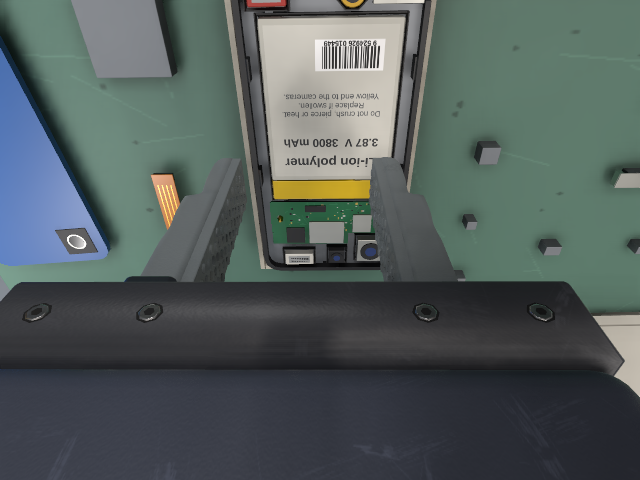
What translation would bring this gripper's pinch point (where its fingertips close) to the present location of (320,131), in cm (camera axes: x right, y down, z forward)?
(0.5, -2.5, 1.9)

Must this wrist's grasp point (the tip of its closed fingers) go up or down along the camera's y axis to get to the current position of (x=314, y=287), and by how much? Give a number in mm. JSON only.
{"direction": "down", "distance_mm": 34}

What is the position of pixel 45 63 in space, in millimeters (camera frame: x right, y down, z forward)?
(-133, -85, 192)

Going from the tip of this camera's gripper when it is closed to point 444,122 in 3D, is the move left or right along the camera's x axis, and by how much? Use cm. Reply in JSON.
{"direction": "right", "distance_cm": 7.0}

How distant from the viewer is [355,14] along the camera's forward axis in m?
0.155

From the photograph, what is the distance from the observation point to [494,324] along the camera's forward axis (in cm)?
7.0

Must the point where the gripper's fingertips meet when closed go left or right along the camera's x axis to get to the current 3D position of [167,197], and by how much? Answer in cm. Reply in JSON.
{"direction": "left", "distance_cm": 8.2}

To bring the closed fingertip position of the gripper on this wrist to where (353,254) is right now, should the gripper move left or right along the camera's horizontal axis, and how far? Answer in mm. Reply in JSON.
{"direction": "right", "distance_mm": 24}

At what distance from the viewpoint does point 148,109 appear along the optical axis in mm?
205

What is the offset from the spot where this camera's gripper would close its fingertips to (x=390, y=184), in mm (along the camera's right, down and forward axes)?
(29, 5, -25)

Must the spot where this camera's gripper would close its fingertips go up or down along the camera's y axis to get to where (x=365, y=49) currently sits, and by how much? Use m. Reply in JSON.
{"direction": "up", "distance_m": 0.052}

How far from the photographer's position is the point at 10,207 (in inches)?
9.03

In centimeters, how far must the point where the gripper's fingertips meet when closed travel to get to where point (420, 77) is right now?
6.5

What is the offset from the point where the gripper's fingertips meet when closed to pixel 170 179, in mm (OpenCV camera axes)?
(-77, -9, 57)

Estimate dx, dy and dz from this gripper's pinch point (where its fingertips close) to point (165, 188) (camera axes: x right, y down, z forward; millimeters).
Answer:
(-81, -4, 60)

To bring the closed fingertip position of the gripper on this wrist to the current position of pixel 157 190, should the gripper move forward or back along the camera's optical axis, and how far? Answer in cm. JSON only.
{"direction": "forward", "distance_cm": 6.1}

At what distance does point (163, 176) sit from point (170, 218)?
0.028 meters

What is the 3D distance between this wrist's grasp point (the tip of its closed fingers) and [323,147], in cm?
3.1
